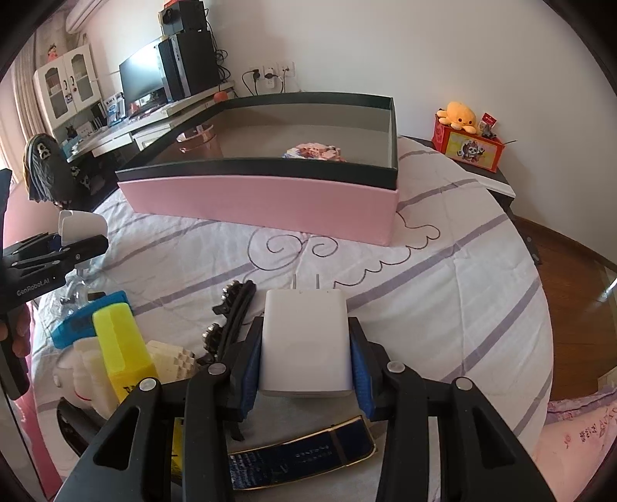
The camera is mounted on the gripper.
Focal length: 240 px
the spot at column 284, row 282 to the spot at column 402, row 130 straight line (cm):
125.4
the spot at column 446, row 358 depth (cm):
10.5
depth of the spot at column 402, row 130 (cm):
103.2
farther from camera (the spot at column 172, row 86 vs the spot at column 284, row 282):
spot at column 172, row 86
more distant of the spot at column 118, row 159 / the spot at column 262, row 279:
spot at column 118, row 159
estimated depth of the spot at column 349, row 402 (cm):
9.9
